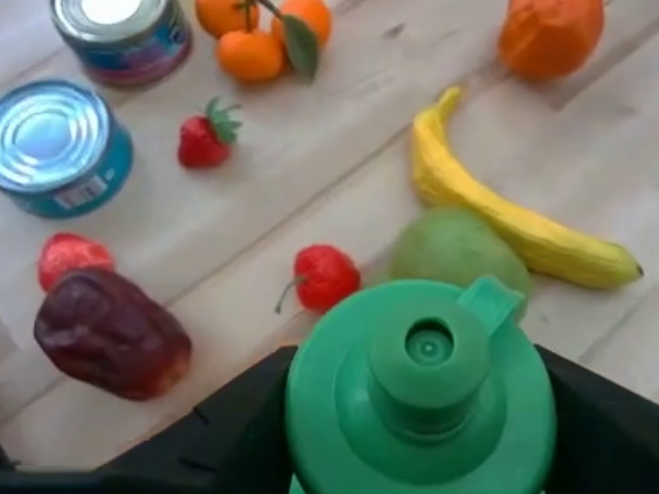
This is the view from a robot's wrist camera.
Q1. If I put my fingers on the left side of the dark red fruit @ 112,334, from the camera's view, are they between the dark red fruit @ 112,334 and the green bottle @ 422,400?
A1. no

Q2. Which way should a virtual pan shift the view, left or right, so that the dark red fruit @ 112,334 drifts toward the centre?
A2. left

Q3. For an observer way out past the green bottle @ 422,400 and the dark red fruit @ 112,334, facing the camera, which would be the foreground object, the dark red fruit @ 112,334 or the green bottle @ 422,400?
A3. the dark red fruit

